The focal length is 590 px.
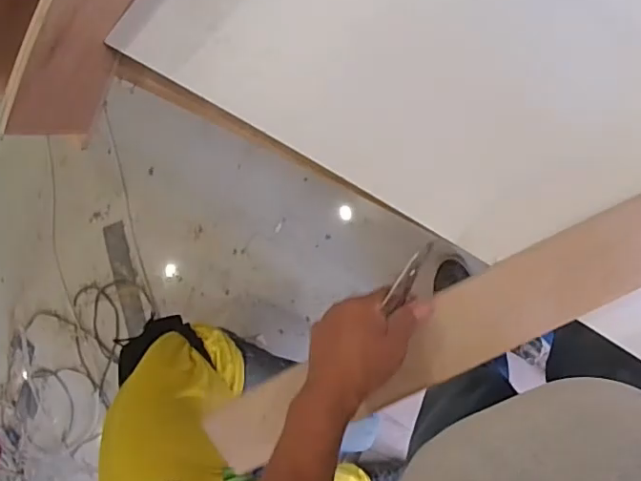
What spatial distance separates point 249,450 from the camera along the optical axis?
0.618 meters

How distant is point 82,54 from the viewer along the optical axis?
584mm

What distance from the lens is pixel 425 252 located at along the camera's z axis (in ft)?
1.703

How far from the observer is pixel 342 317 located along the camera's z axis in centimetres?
49.9

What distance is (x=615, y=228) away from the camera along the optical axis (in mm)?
501

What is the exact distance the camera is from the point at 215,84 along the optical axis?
59.6cm

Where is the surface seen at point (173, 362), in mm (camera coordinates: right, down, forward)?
(-296, 223, 1111)

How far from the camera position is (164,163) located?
4.901 feet

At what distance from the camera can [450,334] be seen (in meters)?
0.535

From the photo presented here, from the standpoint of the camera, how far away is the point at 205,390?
1.061m
